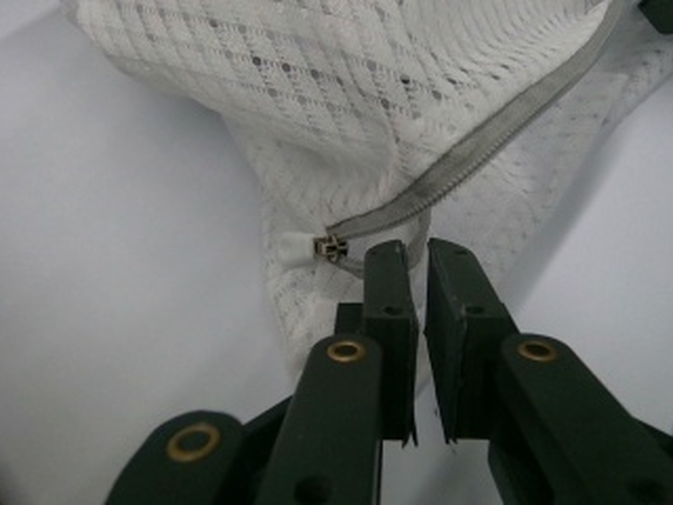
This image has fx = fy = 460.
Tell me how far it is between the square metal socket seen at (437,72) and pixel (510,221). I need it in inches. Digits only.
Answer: no square metal socket visible
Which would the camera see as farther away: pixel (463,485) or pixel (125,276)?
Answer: pixel (125,276)
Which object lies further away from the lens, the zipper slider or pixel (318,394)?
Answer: zipper slider
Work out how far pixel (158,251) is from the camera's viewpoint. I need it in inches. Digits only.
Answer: 6.3
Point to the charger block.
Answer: not in frame
